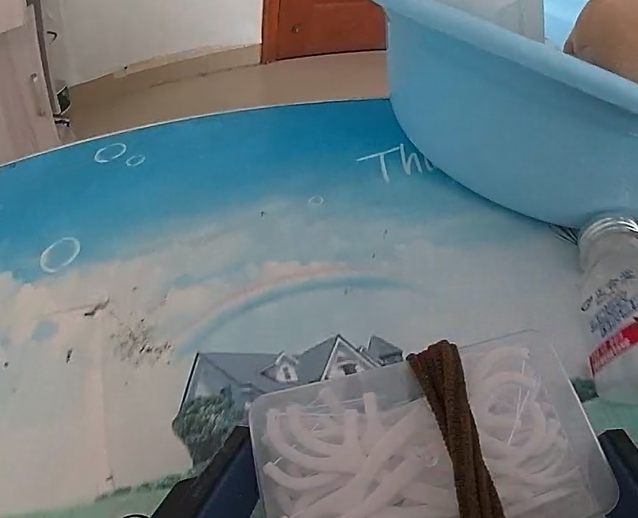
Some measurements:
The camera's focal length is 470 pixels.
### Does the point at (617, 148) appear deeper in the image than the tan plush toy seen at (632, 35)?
yes

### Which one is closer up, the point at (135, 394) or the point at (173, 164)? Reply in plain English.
Between the point at (135, 394) and the point at (173, 164), the one closer to the camera is the point at (135, 394).

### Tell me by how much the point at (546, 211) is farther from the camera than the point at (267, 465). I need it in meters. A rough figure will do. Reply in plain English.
From the camera, the point at (546, 211) is more distant than the point at (267, 465) by 0.09 m.

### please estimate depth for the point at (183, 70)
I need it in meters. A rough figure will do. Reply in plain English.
The distance between the lens and the point at (183, 70) is 1.49 m.

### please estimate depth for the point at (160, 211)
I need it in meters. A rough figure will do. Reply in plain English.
The point at (160, 211) appears at a camera distance of 0.21 m.

